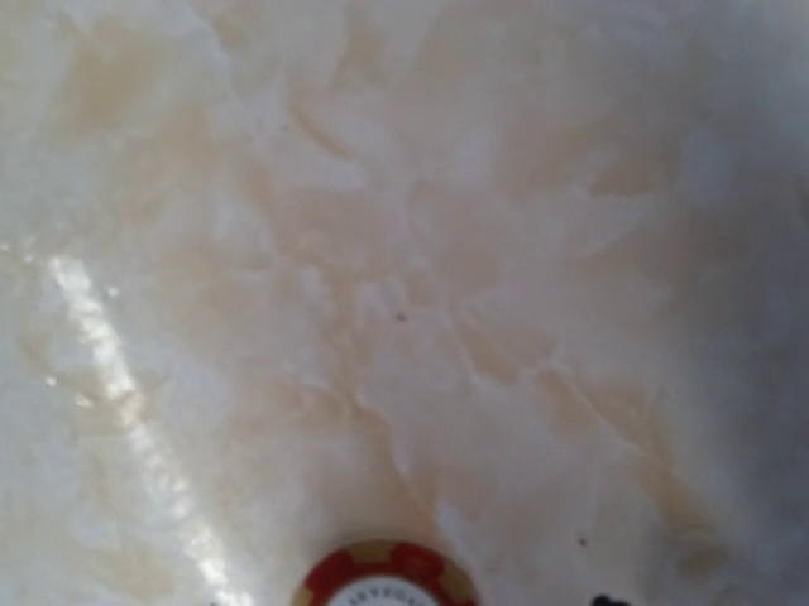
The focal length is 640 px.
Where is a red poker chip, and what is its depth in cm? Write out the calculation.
Position in the image: (369, 573)
Edge pixels: (310, 573), (464, 573)
Size in pixels = 464 - 310 = 154 px
True size ~ 3.1 cm
Distance = focal length * true size / size in pixels = 640 * 3.1 / 154 = 12.9 cm
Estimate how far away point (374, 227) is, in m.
0.130
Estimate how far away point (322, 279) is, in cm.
12.9
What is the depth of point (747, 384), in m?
0.127
